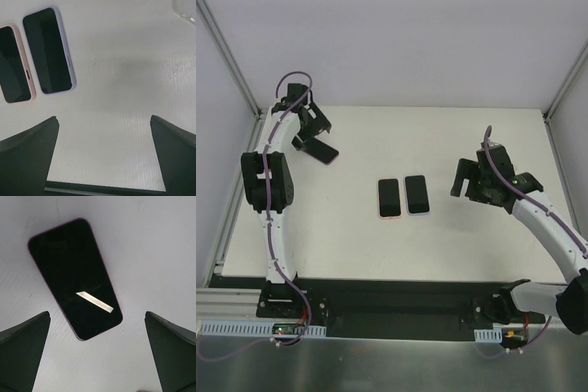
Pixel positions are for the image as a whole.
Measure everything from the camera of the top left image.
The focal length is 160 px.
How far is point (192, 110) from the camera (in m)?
0.27
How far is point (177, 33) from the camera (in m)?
0.24
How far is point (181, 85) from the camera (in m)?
0.26
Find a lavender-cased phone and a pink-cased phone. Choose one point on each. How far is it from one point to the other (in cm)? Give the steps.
Lavender-cased phone: at (48, 50), depth ≈ 28.9 cm
Pink-cased phone: at (9, 65), depth ≈ 31.6 cm
Offset across the image ≈ 9.1 cm
Depth offset = 31.6 − 28.9 = 2.7 cm
Distance = √(offset across the image² + depth offset²) = √(9.1² + 2.7²) = 9.5 cm
